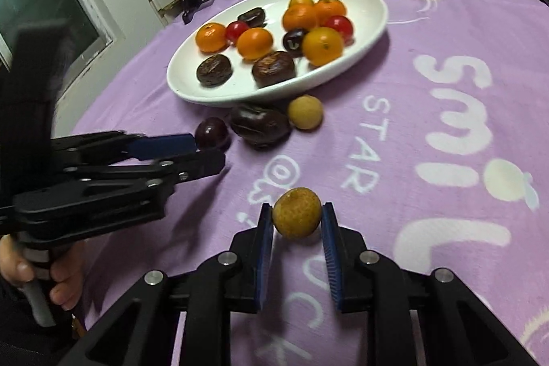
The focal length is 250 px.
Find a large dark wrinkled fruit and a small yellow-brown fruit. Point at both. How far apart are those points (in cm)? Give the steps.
Large dark wrinkled fruit: pixel (261, 125), depth: about 16.5 cm
Small yellow-brown fruit: pixel (296, 213), depth: about 10.8 cm
Offset across the image: about 5.1 cm
Depth offset = 16.5 - 10.8 = 5.7 cm
Straight-line distance = sqrt(offset across the image^2 + depth offset^2) = sqrt(5.1^2 + 5.7^2) = 7.6 cm
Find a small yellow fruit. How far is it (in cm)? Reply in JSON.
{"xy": [305, 111], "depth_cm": 17.1}
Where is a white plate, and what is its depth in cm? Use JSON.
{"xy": [364, 26], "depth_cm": 23.1}
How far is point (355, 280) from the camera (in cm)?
6.9
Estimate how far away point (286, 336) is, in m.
0.098
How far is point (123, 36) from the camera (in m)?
1.035
